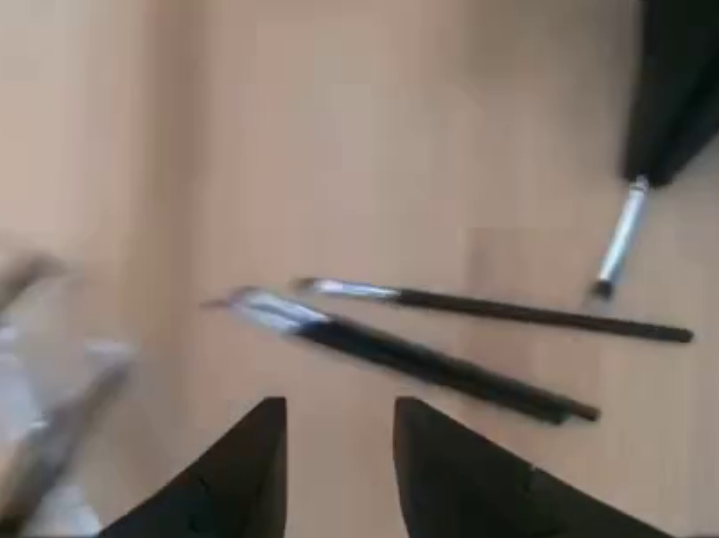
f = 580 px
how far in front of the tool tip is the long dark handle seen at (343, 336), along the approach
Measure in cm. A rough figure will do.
Roughly 12 cm ahead of the tips.

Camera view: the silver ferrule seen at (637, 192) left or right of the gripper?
Right.

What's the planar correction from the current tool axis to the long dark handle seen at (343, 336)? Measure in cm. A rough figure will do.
The in-plane displacement from the gripper axis to the long dark handle seen at (343, 336) amounts to 1 cm to the right and 3 cm down.

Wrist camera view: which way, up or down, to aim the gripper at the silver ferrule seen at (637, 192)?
It has to go up to point at the silver ferrule seen at (637, 192).

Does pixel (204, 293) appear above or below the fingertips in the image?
Pixel (204, 293) appears above the fingertips in the image.

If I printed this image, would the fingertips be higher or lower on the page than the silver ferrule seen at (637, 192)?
The fingertips are lower in the image.

